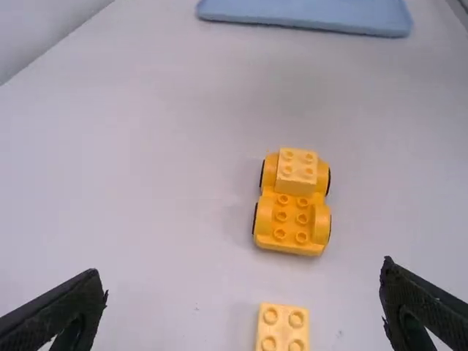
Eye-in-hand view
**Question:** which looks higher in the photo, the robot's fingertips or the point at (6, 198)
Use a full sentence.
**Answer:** The point at (6, 198) is higher in the photo.

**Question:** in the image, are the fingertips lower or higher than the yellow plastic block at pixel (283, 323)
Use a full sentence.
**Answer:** The fingertips are higher in the image.

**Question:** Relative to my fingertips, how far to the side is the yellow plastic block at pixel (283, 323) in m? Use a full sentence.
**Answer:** To line the gripper up with the yellow plastic block at pixel (283, 323), it needs to move 0.026 m to the right.

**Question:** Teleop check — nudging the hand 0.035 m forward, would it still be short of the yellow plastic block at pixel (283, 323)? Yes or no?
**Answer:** yes

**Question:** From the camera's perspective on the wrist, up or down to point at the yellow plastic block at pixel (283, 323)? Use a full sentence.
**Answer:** Going by the hand-eye camera, the hand must shift toward the yellow plastic block at pixel (283, 323) down.

